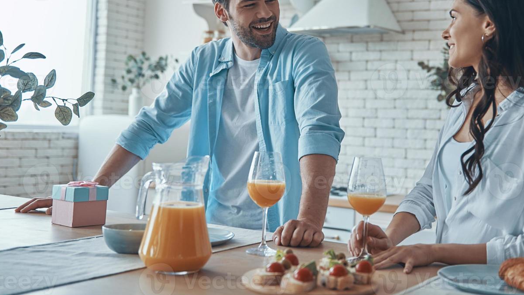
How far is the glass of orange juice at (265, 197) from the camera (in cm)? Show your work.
Endpoints: (266, 152), (265, 256)
Physical size ≈ 23.6 cm
Size in pixels = √((266 - 265)² + (256 - 152)²) = 104 px
Focal length ≈ 600 px
Distance = focal length · physical size / size in pixels = 600 · 23.6 / 104 = 136.2 cm
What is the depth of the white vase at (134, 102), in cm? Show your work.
Endpoints: (134, 87), (133, 117)
Physical size ≈ 23.1 cm
Size in pixels = √((134 - 133)² + (117 - 87)²) = 30 px
Distance = focal length · physical size / size in pixels = 600 · 23.1 / 30 = 462.0 cm
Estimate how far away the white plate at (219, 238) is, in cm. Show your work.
Endpoints: (208, 234), (234, 234)
Physical size ≈ 6.4 cm
Size in pixels = 234 - 208 = 26 px
Distance = focal length · physical size / size in pixels = 600 · 6.4 / 26 = 147.7 cm
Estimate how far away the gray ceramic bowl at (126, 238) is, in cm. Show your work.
Endpoints: (102, 234), (143, 234)
Physical size ≈ 8.8 cm
Size in pixels = 143 - 102 = 41 px
Distance = focal length · physical size / size in pixels = 600 · 8.8 / 41 = 128.8 cm
